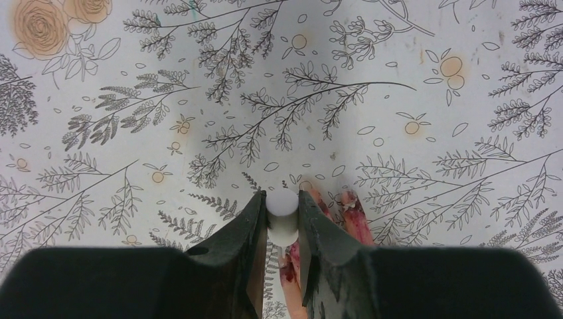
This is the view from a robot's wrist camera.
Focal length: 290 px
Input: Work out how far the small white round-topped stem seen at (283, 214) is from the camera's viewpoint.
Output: 124 mm from the camera.
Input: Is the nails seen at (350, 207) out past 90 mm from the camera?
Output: yep
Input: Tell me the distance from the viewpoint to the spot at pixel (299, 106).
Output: Close to 186 mm.
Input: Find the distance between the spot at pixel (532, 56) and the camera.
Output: Depth: 168 mm.
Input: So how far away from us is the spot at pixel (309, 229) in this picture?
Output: The camera is 100 mm from the spot at pixel (309, 229).
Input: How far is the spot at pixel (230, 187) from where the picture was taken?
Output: It's 202 mm away.
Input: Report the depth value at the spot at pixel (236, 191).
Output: 202 mm or so.
